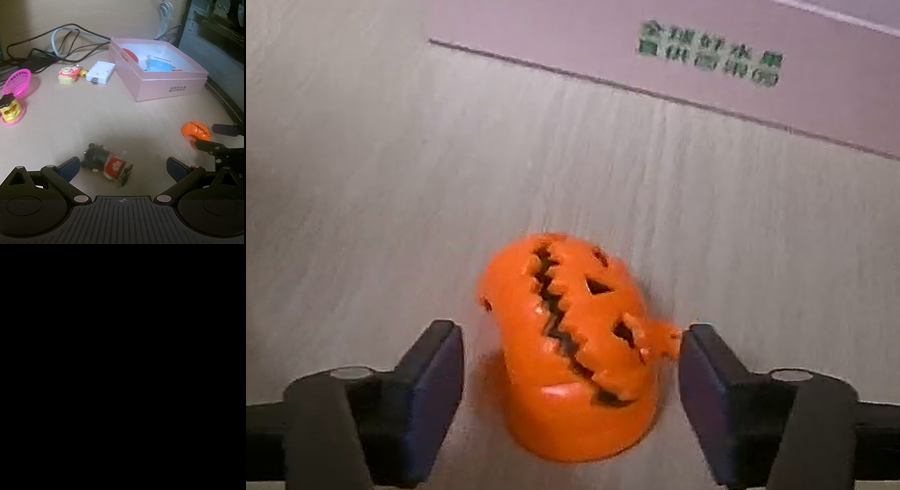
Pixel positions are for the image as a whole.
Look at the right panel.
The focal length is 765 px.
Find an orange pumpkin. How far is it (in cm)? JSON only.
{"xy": [574, 358], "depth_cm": 16.1}
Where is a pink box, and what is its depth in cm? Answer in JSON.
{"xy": [722, 42], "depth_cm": 24.3}
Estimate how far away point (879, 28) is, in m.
0.227
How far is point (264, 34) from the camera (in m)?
0.265
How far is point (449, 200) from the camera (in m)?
0.221
